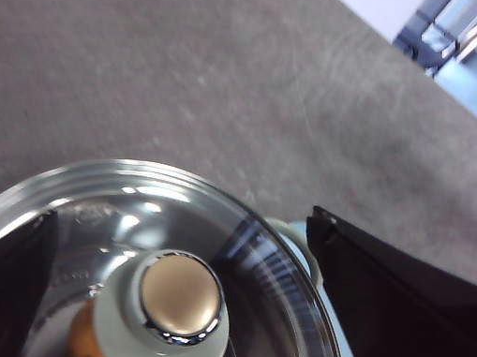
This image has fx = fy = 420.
Q1. lateral delta fingertips to the potato located at (81, 335)
Use inches.
A1. 2.7 inches left to line up with the potato located at (81, 335).

Q2. lateral delta fingertips to the lid located at (131, 221)
Use inches.
A2. 1.6 inches left to line up with the lid located at (131, 221).

Q3. The potato located at (81, 335) — how far ahead of the fingertips along the approach axis, in inches?
A3. Close to 4.1 inches.

Q4. Need to align with the pale green knob located at (177, 299): what's my horizontal and vertical correction, in inches?
A4. Translate 0.1 inches left and 2.9 inches down.

Q5. in gripper frame, up/down to the potato located at (81, 335), in inches?
A5. Around 5.9 inches down, I think.

